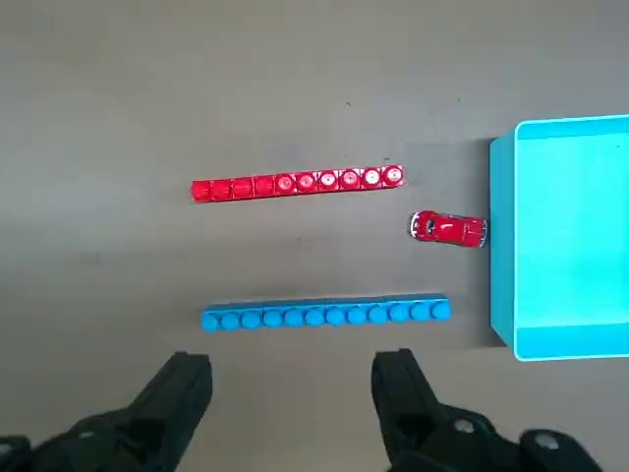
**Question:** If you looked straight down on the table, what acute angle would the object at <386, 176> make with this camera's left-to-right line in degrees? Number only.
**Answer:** 5

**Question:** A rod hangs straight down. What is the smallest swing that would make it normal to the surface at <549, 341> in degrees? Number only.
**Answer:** 76

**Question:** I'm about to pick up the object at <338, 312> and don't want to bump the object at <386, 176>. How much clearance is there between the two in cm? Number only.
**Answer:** 15.9

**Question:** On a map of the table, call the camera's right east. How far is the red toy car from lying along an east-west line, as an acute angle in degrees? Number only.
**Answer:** 7

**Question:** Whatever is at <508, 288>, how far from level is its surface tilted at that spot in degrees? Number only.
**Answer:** 85

